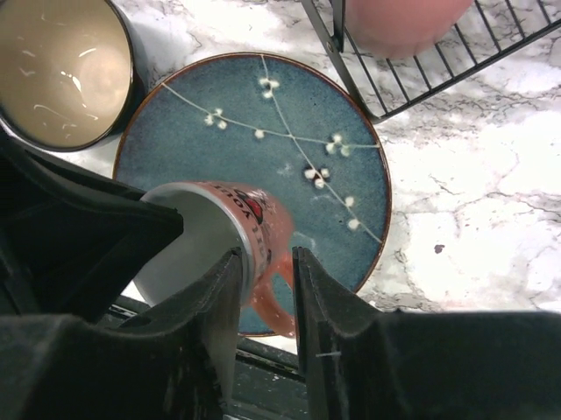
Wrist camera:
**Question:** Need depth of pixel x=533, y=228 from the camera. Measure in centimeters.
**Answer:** 28.3 centimeters

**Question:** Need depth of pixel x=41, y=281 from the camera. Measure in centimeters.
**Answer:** 11.6 centimeters

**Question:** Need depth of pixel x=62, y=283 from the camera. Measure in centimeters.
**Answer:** 12.0 centimeters

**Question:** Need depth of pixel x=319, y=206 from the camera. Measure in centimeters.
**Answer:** 26.3 centimeters

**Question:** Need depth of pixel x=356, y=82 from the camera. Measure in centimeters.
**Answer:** 28.4 centimeters

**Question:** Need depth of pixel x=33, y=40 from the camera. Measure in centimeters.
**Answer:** 26.5 centimeters

